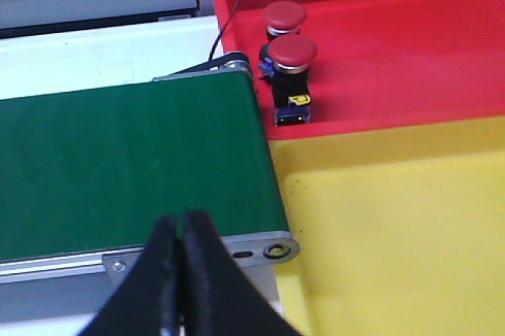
Question: Is the red button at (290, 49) narrow enough for the robot's fingers, which open to 5.9 centimeters? Write 1 for yes and 0 for no.
Answer: 1

Question: To bring the red tray at (410, 31) to the red button, should the robot move it toward the left or the right side of the image?
Answer: left

